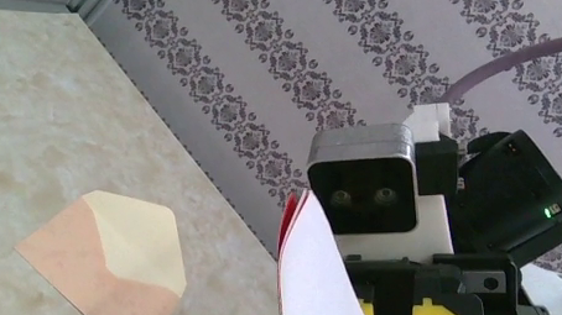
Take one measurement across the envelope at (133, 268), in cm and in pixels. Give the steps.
Real span ≈ 16.2 cm
Edges: (68, 206), (175, 308)
Apparent span = sqrt((175 - 68)^2 + (308 - 206)^2) = 148 px
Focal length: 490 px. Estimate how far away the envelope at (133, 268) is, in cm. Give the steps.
Depth = focal length * real span / apparent span = 490 * 16.2 / 148 = 53.6 cm
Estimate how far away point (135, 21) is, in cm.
81.8
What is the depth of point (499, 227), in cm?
26.5
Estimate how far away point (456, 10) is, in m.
0.68
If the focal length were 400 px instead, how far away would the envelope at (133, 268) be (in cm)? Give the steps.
Depth = focal length * real span / apparent span = 400 * 16.2 / 148 = 43.8 cm
